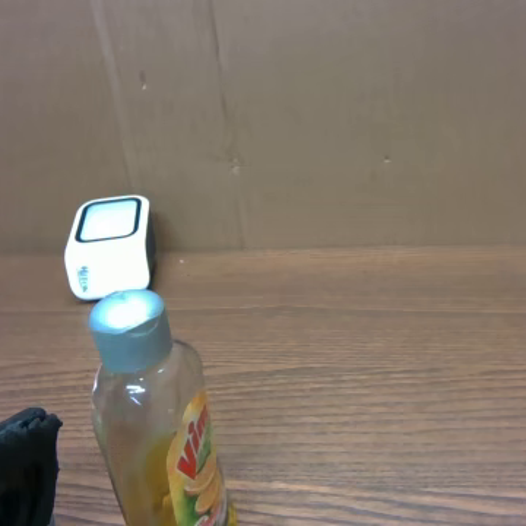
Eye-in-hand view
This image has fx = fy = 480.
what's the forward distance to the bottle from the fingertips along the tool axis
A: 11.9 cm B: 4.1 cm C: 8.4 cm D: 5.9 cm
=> C
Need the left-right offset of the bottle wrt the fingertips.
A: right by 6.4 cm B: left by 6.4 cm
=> B
